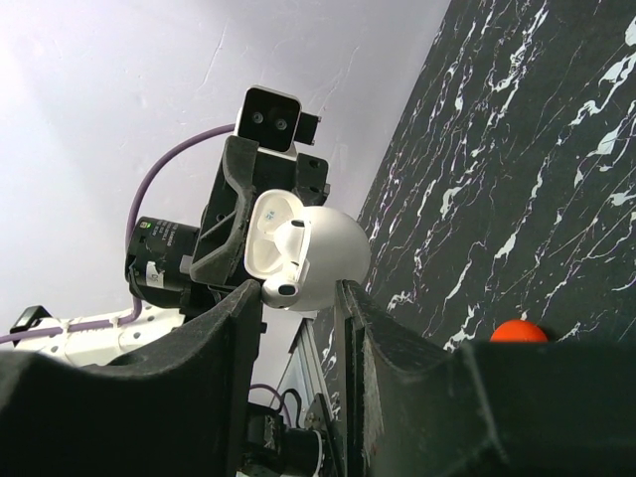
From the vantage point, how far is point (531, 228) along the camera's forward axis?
0.332 meters

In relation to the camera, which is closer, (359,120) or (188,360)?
(188,360)

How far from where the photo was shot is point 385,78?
67.8cm

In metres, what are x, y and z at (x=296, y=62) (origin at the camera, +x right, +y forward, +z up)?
(-0.037, 0.648, 0.300)

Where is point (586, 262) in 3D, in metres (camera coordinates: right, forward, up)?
(0.190, 0.274, -0.015)

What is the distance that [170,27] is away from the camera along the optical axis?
1.977ft

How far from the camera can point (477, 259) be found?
0.383 metres

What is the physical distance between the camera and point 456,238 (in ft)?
1.395

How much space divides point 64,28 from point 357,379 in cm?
72.4

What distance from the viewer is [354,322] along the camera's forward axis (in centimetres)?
9.8

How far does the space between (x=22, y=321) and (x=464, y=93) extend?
0.576 meters

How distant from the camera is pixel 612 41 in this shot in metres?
0.309

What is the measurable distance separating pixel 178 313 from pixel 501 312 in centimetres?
29.0

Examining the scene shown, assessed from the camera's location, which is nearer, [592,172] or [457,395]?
[457,395]

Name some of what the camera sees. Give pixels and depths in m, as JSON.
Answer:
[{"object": "white charging case", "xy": [323, 253], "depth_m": 0.147}, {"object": "white earbud", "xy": [282, 290], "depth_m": 0.153}]

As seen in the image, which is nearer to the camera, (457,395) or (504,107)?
(457,395)

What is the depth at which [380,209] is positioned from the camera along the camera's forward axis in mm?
645

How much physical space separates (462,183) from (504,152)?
62 mm
